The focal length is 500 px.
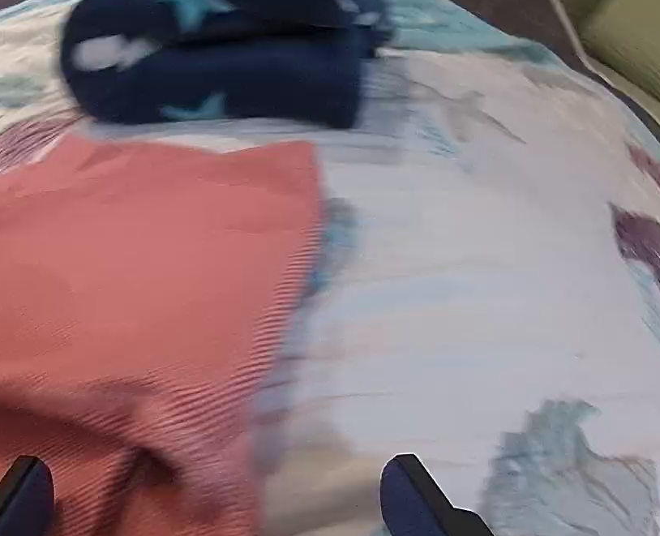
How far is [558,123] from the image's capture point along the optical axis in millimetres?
403

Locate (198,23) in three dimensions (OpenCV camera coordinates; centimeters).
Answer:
(-6.9, -14.5, 26.0)

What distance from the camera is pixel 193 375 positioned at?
0.396 feet

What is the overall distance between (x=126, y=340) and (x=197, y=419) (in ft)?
0.120

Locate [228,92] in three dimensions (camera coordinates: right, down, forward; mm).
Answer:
(-55, -103, 277)

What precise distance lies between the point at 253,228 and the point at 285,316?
45 mm

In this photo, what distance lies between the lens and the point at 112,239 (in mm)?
179

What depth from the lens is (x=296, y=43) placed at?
0.281 m

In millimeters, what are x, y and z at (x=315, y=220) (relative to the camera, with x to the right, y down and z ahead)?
(-5, -18, 193)

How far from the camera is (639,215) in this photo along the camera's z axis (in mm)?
322

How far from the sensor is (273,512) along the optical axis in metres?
0.111

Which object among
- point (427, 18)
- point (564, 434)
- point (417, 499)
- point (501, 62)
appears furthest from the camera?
point (427, 18)

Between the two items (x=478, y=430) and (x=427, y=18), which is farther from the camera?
(x=427, y=18)

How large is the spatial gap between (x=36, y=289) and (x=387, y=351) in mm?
123

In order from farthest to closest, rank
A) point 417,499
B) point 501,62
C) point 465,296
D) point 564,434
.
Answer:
point 501,62, point 465,296, point 564,434, point 417,499

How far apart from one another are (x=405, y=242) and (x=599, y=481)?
121 millimetres

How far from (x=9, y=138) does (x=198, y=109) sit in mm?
154

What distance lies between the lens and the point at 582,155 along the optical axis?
0.366m

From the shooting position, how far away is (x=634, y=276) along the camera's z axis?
25.3cm

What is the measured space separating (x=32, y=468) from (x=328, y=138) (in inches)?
9.09

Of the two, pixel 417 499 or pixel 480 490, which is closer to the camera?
pixel 417 499

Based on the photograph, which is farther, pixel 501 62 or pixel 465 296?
pixel 501 62

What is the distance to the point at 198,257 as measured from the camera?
16.8 cm
